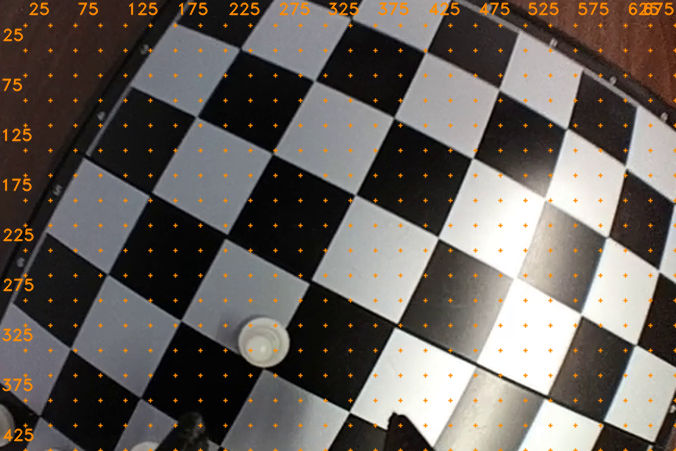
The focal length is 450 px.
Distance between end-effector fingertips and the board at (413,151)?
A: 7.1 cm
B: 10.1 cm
B
